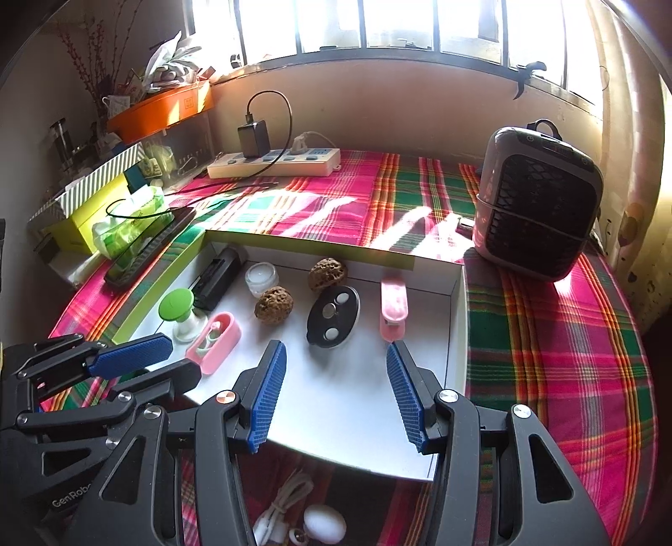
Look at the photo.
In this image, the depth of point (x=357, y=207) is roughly 30cm.
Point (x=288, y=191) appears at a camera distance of 34cm.
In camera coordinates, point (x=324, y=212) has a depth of 30cm.
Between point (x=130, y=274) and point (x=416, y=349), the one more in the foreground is point (x=416, y=349).
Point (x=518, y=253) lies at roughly 19cm from the camera.
